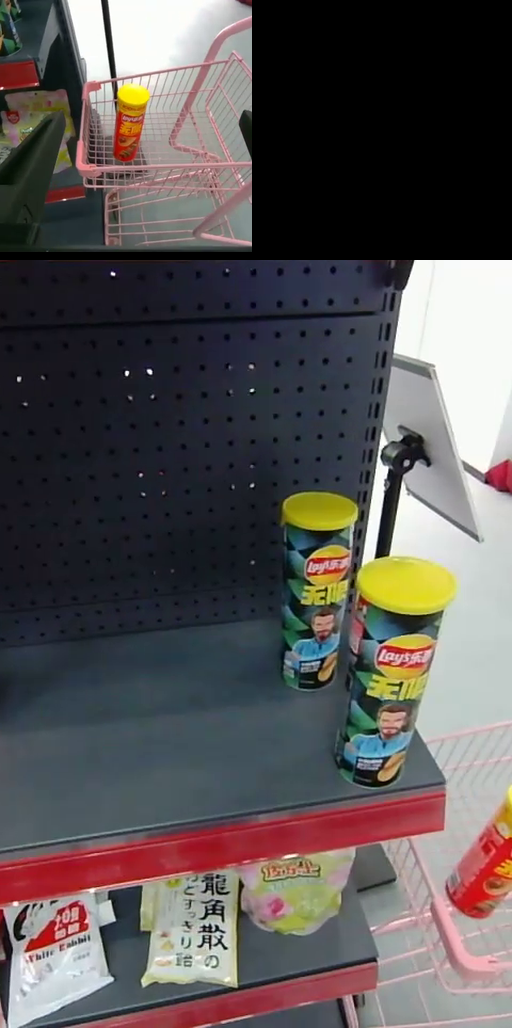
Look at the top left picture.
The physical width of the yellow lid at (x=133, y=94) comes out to 7 cm.
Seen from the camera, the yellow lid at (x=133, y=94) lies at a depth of 48 cm.
